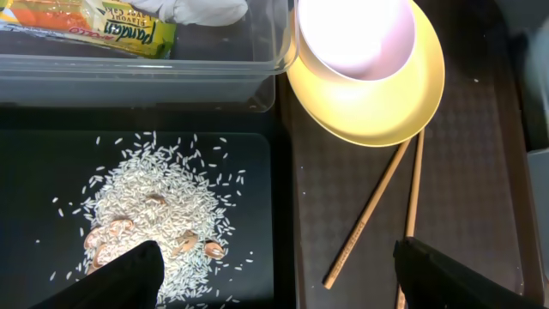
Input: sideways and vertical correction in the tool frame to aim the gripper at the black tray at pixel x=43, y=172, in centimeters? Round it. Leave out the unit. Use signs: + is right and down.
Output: (-19, 4)
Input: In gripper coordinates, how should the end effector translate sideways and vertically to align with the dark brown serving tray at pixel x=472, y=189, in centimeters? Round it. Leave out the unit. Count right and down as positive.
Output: (23, 11)
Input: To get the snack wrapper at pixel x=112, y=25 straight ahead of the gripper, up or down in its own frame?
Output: up
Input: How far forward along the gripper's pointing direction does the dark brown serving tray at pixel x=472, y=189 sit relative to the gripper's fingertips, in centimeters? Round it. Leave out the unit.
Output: 20
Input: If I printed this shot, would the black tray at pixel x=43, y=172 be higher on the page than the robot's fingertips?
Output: yes
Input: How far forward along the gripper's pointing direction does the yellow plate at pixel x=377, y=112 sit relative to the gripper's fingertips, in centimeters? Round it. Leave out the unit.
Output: 22
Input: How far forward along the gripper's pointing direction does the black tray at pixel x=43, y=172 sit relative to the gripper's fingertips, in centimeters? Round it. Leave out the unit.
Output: 12
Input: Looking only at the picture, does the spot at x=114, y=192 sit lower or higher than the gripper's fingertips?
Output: higher
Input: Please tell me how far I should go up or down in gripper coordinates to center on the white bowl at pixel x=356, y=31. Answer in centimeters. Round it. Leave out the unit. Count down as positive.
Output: -6
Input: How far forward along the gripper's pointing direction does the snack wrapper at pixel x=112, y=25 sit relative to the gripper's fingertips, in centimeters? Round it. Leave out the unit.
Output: 19
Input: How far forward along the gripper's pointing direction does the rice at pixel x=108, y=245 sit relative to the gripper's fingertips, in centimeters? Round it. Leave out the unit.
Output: 10
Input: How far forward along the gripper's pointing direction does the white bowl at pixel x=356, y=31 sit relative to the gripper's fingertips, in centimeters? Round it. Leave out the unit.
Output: 27
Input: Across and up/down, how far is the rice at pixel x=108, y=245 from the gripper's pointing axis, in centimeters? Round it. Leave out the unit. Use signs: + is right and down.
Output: (-14, 9)
